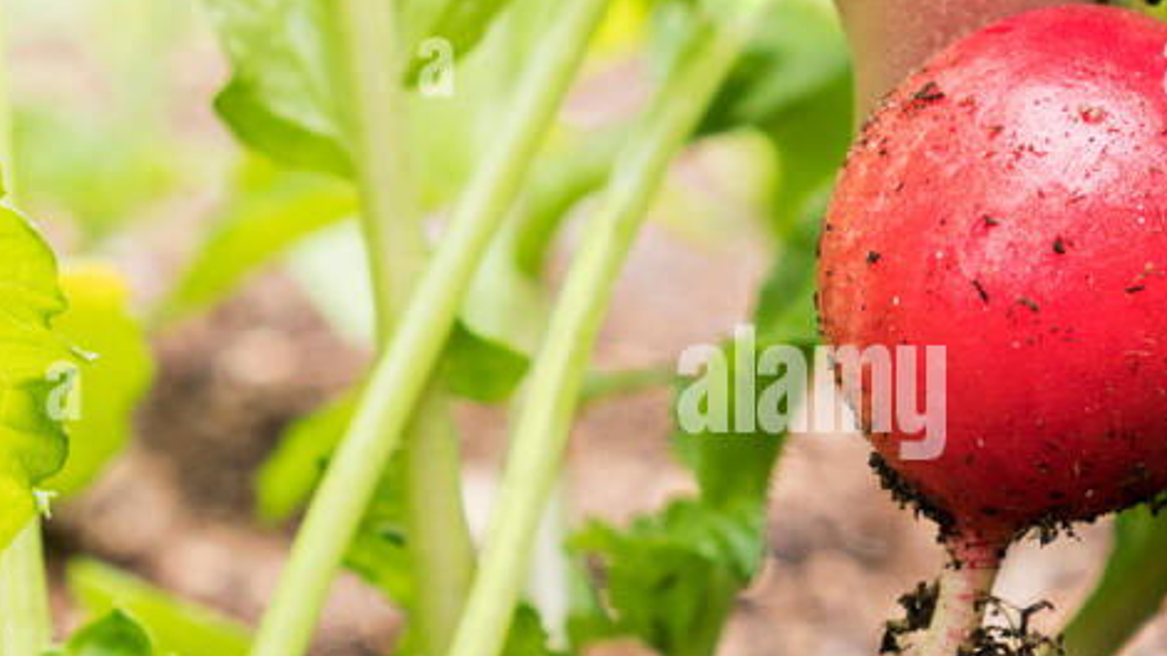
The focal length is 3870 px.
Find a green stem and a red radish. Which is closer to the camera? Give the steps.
Green stem: pixel (413, 386), depth ≈ 25.1 cm
Red radish: pixel (1058, 272), depth ≈ 21.6 cm
Compare the depths: 21.6 < 25.1
Closer to the camera: red radish
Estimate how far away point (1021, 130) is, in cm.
21.6
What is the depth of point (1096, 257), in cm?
21.6
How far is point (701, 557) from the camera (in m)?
0.271
